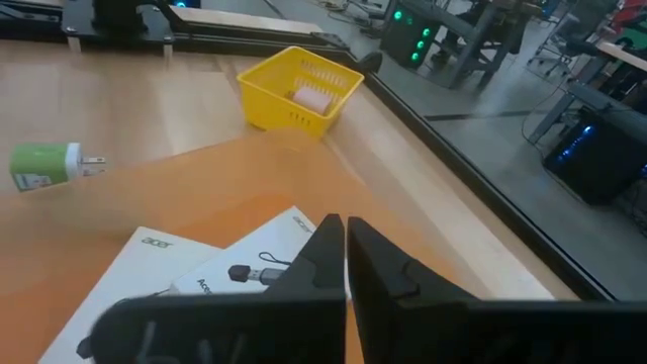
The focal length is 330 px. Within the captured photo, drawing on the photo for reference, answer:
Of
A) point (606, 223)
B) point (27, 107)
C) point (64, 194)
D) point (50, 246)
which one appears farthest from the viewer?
point (606, 223)

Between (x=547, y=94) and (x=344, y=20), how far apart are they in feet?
8.280

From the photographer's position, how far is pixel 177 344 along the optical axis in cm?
3.6

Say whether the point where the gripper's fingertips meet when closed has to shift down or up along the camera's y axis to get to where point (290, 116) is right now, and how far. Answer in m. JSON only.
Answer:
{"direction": "up", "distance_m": 0.090}

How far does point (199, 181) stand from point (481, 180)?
0.337 meters

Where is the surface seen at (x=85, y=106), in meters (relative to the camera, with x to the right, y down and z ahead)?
(-0.244, -0.076, 0.336)

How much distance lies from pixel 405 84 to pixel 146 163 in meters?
2.987

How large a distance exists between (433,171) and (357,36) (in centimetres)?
352.9

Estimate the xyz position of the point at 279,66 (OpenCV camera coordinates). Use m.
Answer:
(-0.057, -0.150, 0.431)

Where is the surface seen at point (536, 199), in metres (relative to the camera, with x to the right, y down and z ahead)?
(1.427, 0.126, 2.180)

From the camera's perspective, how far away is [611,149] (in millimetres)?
2314

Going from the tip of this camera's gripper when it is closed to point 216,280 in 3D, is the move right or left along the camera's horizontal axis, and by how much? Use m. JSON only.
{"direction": "left", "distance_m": 0.079}

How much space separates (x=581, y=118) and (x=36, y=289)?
3223 millimetres

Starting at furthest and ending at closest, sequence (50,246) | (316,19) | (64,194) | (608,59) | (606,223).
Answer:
(316,19) → (608,59) → (606,223) → (64,194) → (50,246)

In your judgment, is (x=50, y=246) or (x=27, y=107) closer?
(x=50, y=246)

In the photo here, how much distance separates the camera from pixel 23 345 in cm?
18.2

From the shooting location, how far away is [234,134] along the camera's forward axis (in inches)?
14.66

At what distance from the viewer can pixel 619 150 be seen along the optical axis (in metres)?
2.280

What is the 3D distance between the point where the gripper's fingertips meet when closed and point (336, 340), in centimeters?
7.3

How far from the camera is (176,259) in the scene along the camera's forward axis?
22.6 centimetres

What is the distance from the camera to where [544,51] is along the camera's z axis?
3403 millimetres

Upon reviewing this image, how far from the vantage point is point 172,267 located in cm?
22.1

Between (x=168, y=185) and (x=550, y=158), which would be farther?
(x=550, y=158)

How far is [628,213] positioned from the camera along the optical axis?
2391 millimetres

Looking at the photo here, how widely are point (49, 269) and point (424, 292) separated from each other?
253 mm

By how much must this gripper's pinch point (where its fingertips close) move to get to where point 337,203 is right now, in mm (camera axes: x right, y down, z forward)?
(4, 5, 228)

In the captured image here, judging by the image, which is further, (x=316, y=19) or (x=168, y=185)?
(x=316, y=19)
